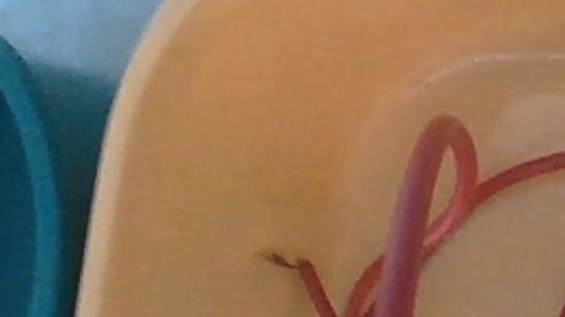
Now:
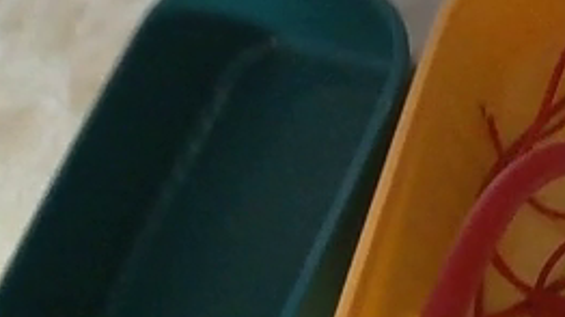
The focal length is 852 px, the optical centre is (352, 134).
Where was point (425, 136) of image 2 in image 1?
out of view
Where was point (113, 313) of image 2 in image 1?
out of view
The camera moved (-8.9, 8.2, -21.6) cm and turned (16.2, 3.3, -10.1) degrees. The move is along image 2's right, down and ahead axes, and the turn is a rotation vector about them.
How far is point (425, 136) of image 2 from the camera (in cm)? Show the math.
Match in image 1: out of view, so can't triangulate
Depth ≈ 34.7 cm
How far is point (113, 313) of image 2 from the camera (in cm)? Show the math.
Match in image 1: out of view, so can't triangulate
Depth ≈ 44.7 cm
